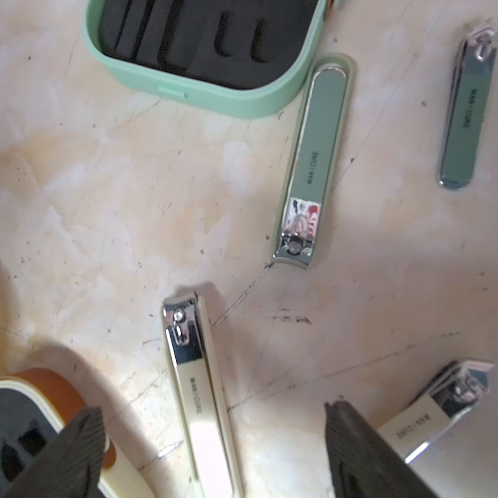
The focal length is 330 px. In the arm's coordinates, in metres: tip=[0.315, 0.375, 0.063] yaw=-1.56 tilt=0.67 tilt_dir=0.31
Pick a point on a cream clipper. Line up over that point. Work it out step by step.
Cream clipper: pixel (203, 416)
Where the gripper would land: (234, 394)
Offset right in the picture ≈ -0.012 m
Offset up in the picture ≈ -0.008 m
Picture right, in the arm's axes = (cos(yaw), sin(yaw)) = (cos(-1.56), sin(-1.56)) = (0.011, -1.000)
Picture up, in the arm's axes = (-sin(yaw), cos(yaw)) = (1.000, 0.011)
Move = offset right × picture right + offset up × picture up = -0.012 × (0.011, -1.000) + (-0.008) × (1.000, 0.011) = (-0.008, 0.012) m
New position = tip + move = (0.315, 0.375) + (-0.008, 0.012) = (0.307, 0.387) m
Length of the move = √((-0.008)² + 0.012²) = 0.014 m
Lined up to begin with (within 0.02 m)? 0.014 < 0.02, so yes
